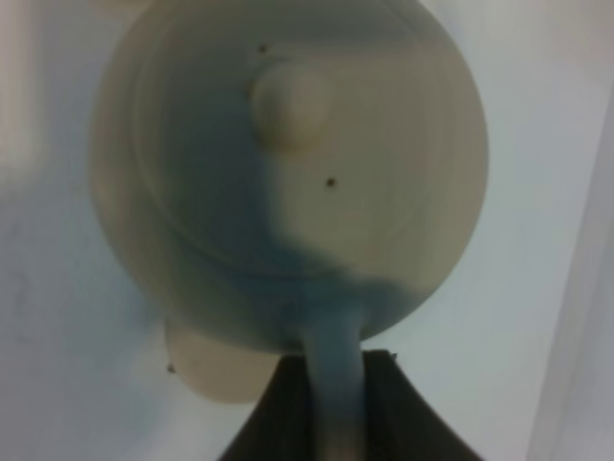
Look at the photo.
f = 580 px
Along the camera's viewing axis, point (166, 374) is 24.1cm out.
distance from point (468, 349) to point (200, 338) is roughly 23.4cm
Of point (200, 338) and point (517, 86), nearest the camera position is point (200, 338).
Point (468, 349) is at a depth of 41.1cm.
